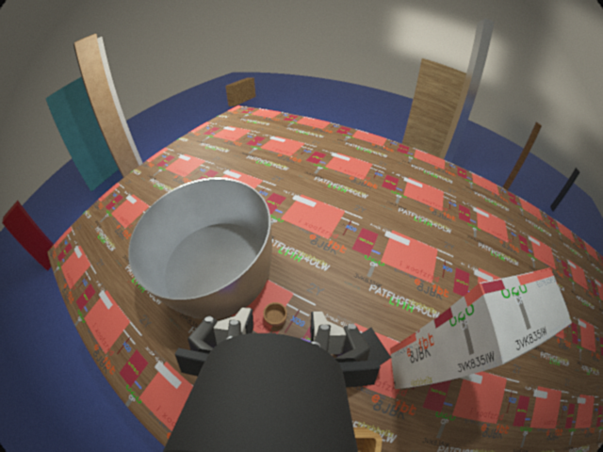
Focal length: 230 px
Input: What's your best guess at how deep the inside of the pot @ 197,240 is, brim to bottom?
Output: ~92 mm
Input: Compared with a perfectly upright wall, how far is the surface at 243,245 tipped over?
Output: ~90°
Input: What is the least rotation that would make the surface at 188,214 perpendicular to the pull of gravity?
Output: ~83°
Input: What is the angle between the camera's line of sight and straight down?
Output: ~41°
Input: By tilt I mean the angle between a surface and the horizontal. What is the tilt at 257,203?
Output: ~88°
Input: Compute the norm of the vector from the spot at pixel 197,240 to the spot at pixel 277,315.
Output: ~192 mm
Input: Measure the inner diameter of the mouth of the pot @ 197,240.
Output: ~194 mm
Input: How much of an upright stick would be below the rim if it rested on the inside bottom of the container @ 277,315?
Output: ~13 mm
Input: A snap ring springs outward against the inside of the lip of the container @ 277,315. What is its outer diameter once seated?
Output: ~26 mm
